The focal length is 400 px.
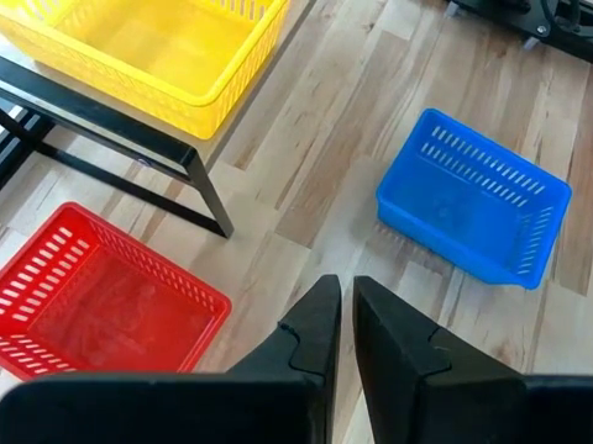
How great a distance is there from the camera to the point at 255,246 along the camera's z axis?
37.2 cm

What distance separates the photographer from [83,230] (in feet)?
1.097

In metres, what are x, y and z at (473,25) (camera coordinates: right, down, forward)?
(0.225, -0.250, 0.494)

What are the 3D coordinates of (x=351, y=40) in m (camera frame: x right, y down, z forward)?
(0.065, -0.215, 0.470)

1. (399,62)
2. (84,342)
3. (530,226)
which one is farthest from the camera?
(399,62)

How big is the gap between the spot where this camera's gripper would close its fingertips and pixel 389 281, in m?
0.272

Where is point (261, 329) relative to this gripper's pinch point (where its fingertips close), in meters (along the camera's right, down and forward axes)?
(-0.046, 0.073, 0.237)

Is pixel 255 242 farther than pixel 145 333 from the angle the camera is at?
Yes

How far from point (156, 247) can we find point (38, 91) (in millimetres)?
182

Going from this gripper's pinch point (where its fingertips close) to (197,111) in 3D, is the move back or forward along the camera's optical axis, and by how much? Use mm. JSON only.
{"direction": "forward", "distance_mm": 189}

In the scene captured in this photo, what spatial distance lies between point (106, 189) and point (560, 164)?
18.67 inches

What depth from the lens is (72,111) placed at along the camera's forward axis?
20.4cm

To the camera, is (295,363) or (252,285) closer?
(295,363)

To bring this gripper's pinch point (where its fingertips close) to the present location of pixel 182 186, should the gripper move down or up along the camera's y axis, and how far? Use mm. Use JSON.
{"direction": "up", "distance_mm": 54}

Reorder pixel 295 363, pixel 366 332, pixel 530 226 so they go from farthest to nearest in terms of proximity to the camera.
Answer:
pixel 530 226, pixel 366 332, pixel 295 363

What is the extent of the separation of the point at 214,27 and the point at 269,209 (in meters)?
0.217

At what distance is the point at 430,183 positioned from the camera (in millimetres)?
407

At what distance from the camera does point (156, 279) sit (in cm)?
35.1

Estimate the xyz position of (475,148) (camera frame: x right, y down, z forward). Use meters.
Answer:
(0.172, -0.071, 0.376)

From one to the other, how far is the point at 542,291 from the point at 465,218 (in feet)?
0.334

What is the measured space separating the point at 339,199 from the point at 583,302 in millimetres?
261

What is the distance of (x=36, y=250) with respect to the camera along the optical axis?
30.6 cm

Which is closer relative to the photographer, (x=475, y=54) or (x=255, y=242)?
(x=255, y=242)

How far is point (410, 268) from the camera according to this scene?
37.5 centimetres

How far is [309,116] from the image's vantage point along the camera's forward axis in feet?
1.400

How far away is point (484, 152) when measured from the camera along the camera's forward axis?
1.222 feet

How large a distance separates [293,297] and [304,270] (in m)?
0.027
